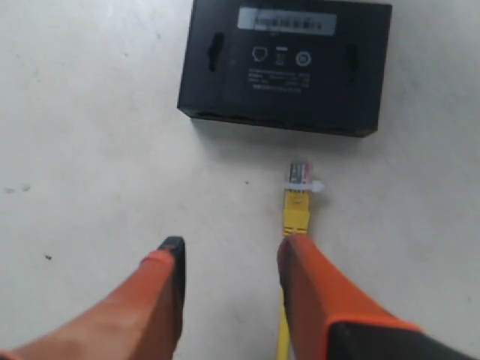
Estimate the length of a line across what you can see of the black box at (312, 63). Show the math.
True size ≈ 8.1 cm
Edges: (187, 50), (383, 71)
Size in the image = √((383 − 187)² + (71 − 50)²) = 197 px
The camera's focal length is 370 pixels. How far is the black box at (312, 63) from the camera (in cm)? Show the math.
Depth = focal length × true size ÷ size in the image = 370 × 8.1 ÷ 197 = 15.2 cm
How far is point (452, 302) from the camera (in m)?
0.160
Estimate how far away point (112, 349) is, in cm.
6.1
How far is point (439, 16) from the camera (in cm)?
17.1
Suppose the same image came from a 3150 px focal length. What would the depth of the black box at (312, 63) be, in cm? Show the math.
Depth = focal length × true size ÷ size in the image = 3150 × 8.1 ÷ 197 = 129.5 cm
